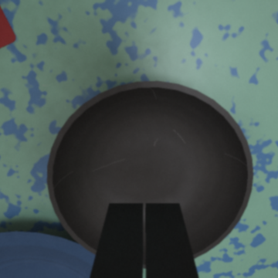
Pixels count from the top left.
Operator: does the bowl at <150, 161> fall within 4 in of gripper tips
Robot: Yes.
